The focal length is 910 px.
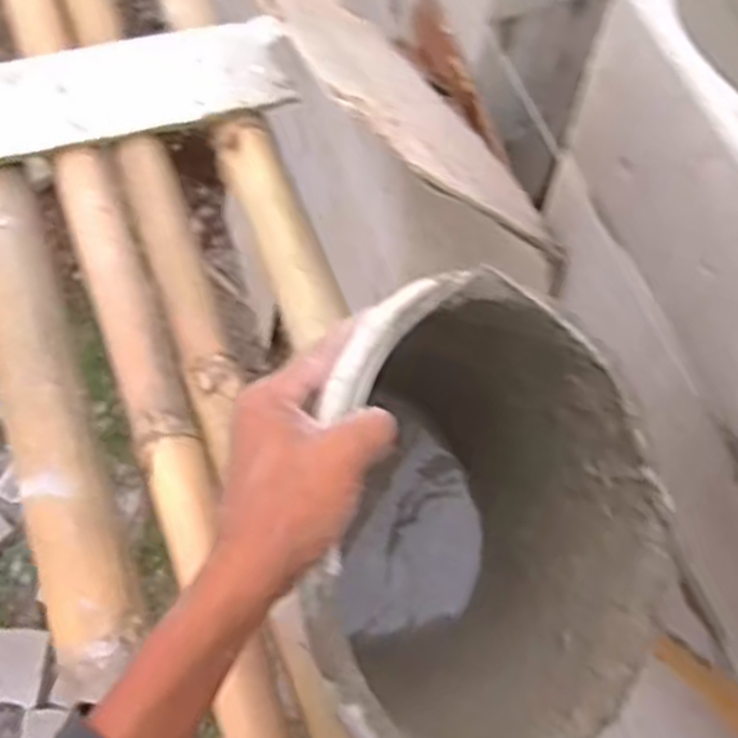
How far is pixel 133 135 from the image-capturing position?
2.952 feet

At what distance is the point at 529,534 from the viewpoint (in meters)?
0.667

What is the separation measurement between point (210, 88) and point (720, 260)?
54.4 cm

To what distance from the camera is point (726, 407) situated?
70.0 cm

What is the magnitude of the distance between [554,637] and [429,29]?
677 millimetres

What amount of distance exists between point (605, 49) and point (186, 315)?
0.420 meters

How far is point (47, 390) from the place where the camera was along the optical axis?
76.0 centimetres

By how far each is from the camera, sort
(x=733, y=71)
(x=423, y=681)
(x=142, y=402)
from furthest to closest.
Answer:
(x=142, y=402) > (x=423, y=681) > (x=733, y=71)

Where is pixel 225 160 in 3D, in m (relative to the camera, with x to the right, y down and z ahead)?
(-0.150, -0.218, 0.933)

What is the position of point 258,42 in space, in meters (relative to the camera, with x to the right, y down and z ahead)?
(-0.118, -0.347, 0.946)

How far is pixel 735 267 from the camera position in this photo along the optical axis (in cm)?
61.6

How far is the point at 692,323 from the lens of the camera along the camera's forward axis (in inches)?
27.42

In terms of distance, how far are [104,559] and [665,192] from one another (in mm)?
512

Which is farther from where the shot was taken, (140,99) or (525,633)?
(140,99)

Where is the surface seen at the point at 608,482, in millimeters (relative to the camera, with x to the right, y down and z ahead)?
(158, 74, 620)

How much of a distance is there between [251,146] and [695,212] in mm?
458

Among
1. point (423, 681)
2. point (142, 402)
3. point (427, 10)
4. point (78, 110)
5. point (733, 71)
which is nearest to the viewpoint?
point (733, 71)

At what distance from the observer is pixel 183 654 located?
0.422 metres

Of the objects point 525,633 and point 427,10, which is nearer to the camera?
point 525,633

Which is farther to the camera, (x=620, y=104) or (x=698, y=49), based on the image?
(x=620, y=104)

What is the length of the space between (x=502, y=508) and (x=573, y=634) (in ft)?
0.348

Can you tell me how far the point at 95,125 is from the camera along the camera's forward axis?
904 mm

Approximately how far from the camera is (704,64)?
590 millimetres
